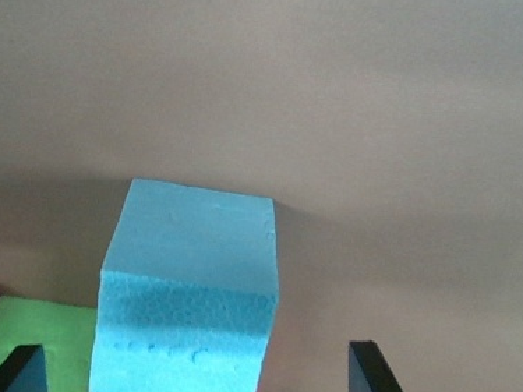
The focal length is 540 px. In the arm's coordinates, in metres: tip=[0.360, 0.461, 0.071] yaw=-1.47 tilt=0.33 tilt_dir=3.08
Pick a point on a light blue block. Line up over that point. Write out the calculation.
Light blue block: pixel (186, 297)
Spot straight below the gripper: (203, 322)
Error right in the image ≈ -0.005 m
Error up in the image ≈ 0.011 m
Image right, in the arm's axes = (cos(yaw), sin(yaw)) = (cos(-1.47), sin(-1.47)) = (0.101, -0.995)
Image up, in the arm's axes = (-sin(yaw), cos(yaw)) = (0.995, 0.101)
Move = error right * image right + error up * image up = -0.005 * (0.101, -0.995) + 0.011 * (0.995, 0.101) = (0.010, 0.006) m
New position = tip + move = (0.360, 0.461) + (0.010, 0.006) = (0.370, 0.467) m
Length of the move = sqrt(0.010^2 + 0.006^2) = 0.012 m
Lined up to begin with (within 0.02 m)? 0.012 < 0.02, so yes
